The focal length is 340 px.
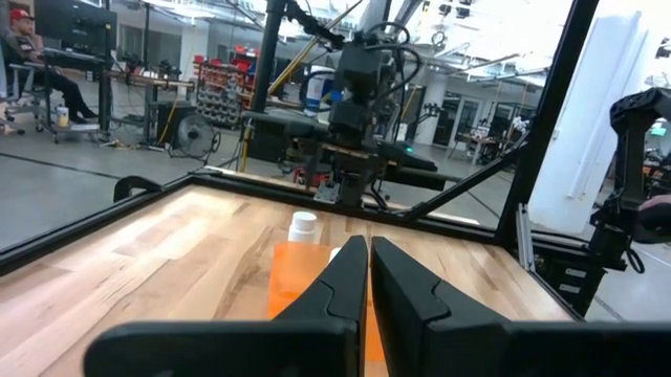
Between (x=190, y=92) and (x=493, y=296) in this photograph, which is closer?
(x=493, y=296)

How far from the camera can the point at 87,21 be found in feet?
11.279

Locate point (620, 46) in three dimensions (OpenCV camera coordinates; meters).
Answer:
(2.688, -1.388, 3.203)

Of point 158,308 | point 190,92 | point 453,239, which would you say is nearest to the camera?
point 158,308

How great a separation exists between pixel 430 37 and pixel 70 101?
4.506m

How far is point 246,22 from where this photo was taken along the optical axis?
14.342 ft

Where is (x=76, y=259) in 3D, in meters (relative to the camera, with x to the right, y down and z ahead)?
(-0.353, 0.091, 0.452)

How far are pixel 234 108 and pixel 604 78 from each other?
412.5cm

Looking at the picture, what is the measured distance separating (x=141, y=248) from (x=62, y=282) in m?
0.112

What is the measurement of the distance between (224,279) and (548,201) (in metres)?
4.086

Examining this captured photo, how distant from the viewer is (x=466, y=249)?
75.7 centimetres

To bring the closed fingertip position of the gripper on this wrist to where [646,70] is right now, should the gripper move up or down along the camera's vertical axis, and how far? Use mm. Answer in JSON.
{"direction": "up", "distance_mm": 1179}

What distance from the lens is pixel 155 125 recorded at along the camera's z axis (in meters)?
3.881

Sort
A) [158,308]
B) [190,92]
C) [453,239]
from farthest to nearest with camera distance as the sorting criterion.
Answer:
[190,92], [453,239], [158,308]

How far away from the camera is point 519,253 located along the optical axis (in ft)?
2.538

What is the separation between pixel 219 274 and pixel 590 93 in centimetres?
411.0

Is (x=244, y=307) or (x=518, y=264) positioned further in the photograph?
(x=518, y=264)

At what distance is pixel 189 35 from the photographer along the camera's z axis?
14.362 feet

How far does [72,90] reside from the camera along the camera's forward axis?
381.1 centimetres

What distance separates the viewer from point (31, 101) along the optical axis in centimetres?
361.4

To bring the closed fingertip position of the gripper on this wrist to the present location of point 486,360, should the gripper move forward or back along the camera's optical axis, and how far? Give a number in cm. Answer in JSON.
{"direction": "back", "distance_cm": 7.1}

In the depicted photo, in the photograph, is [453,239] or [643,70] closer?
[453,239]

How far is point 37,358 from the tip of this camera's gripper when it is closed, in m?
0.374

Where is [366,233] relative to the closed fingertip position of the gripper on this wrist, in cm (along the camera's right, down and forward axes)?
(5.2, 7.3, 64.8)

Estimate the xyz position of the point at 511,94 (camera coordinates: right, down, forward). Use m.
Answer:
(2.369, -1.334, 4.625)

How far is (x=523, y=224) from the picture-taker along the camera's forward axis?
2.621 feet

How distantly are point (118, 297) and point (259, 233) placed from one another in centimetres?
26.4
